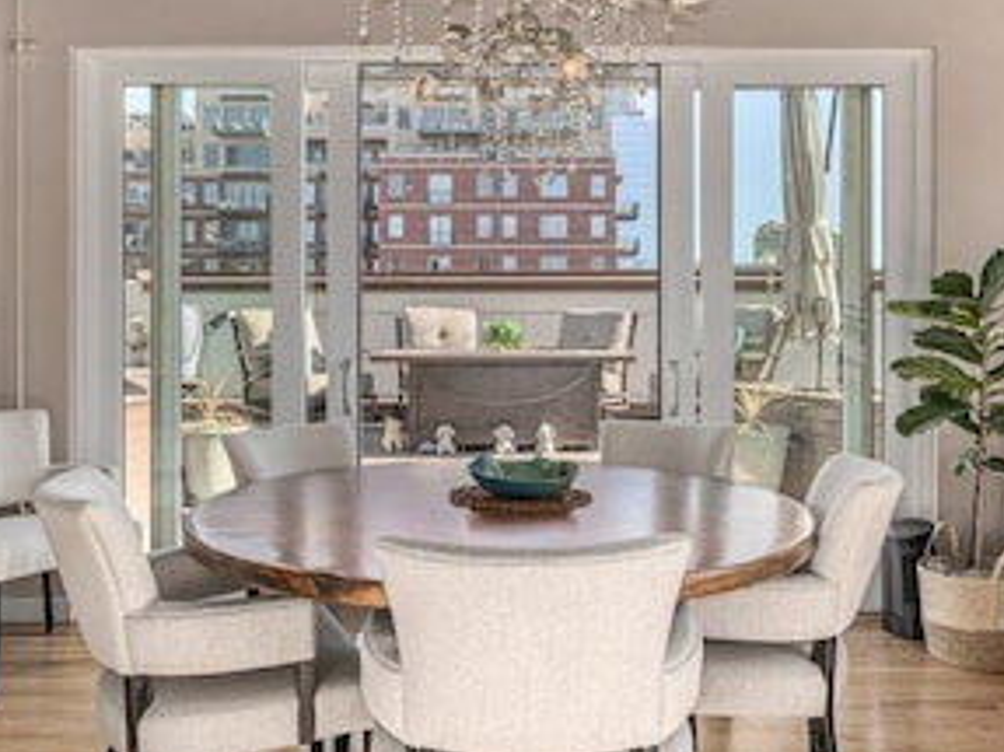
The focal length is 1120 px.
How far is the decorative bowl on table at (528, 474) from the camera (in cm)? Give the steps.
Endpoints: (468, 471), (576, 471)
True size ≈ 27.1 cm
Size in pixels = 576 − 468 = 108 px
Distance = focal length × true size / size in pixels = 1120 × 27.1 / 108 = 281.0 cm
